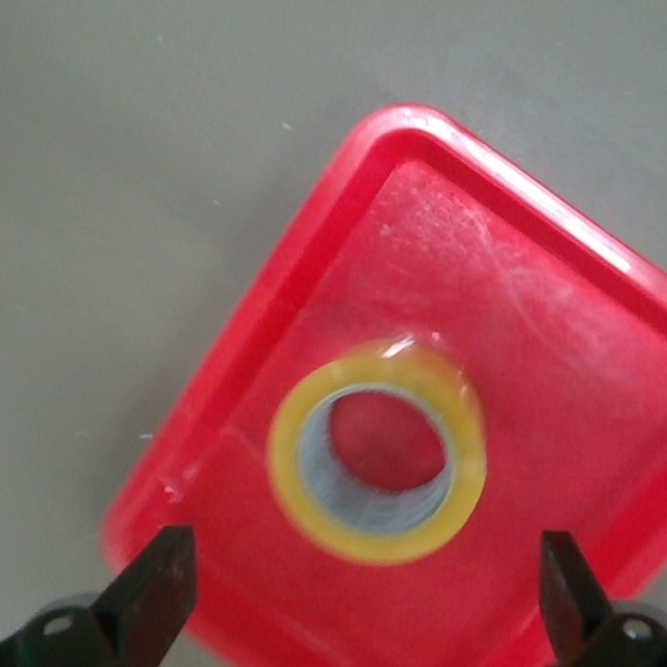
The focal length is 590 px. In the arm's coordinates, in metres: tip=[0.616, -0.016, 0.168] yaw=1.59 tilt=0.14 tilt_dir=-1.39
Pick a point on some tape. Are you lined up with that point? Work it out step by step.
Tape: pixel (363, 523)
Where the gripper would land: (422, 420)
Error right in the picture ≈ -0.033 m
Error up in the picture ≈ -0.061 m
Picture right, in the arm's axes = (cos(yaw), sin(yaw)) = (cos(1.59), sin(1.59)) = (-0.019, 1.000)
Picture up, in the arm's axes = (-sin(yaw), cos(yaw)) = (-1.000, -0.019)
Move = error right × picture right + error up × picture up = -0.033 × (-0.019, 1.000) + (-0.061) × (-1.000, -0.019) = (0.062, -0.032) m
New position = tip + move = (0.616, -0.016) + (0.062, -0.032) = (0.678, -0.048) m
Distance to move = √(0.062² + (-0.032)²) = 0.070 m
Lined up (within 0.02 m)? 0.070 ≥ 0.02, so no
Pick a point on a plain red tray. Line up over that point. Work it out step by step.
Plain red tray: pixel (635, 407)
Where the gripper would land: (422, 420)
Error right in the picture ≈ 0.111 m
Error up in the picture ≈ -0.005 m, after correcting for the viewing angle (in raw pixels, the point is above the landing spot)
Picture right, in the arm's axes = (cos(yaw), sin(yaw)) = (cos(1.59), sin(1.59)) = (-0.019, 1.000)
Picture up, in the arm's axes = (-sin(yaw), cos(yaw)) = (-1.000, -0.019)
Move = error right × picture right + error up × picture up = 0.111 × (-0.019, 1.000) + (-0.005) × (-1.000, -0.019) = (0.003, 0.111) m
New position = tip + move = (0.616, -0.016) + (0.003, 0.111) = (0.619, 0.095) m
Distance to move = √(0.003² + 0.111²) = 0.111 m
Lined up to begin with (within 0.02 m)? 0.111 ≥ 0.02, so no
